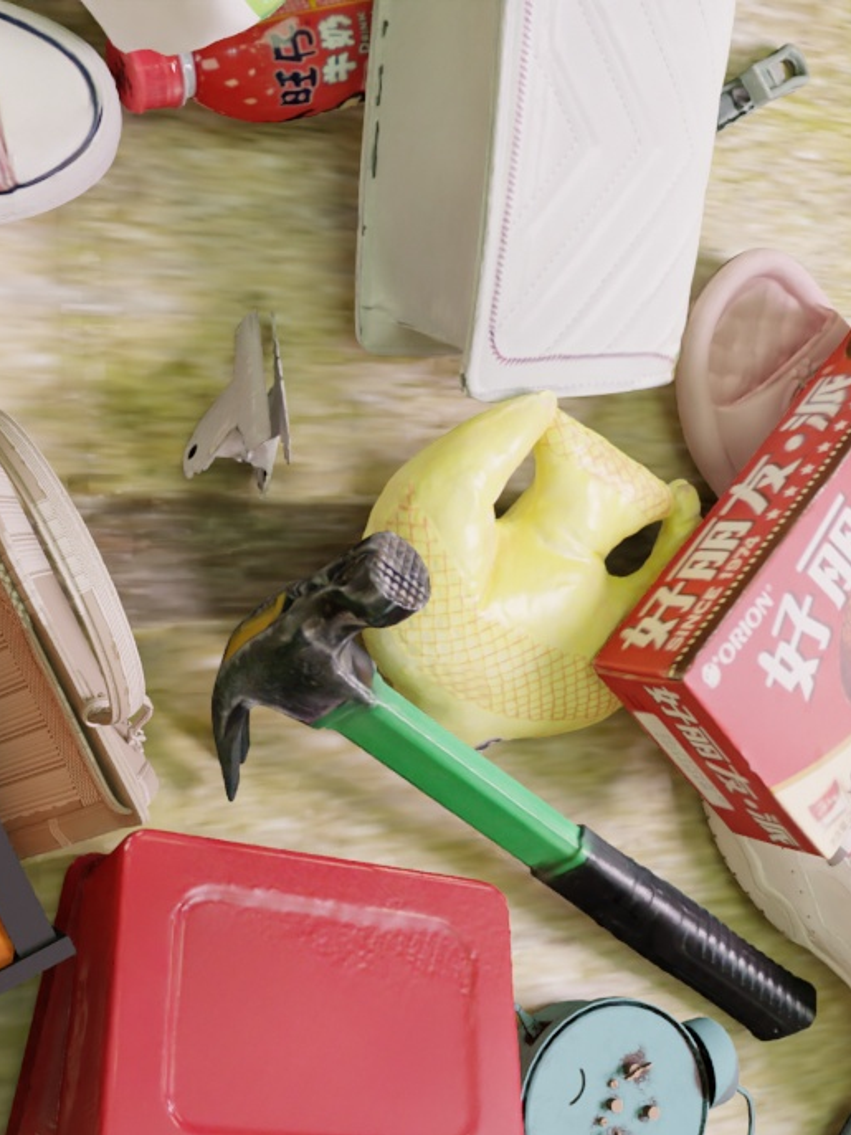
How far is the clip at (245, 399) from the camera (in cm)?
58.5
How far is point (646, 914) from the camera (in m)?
0.594
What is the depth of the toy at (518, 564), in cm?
61.3
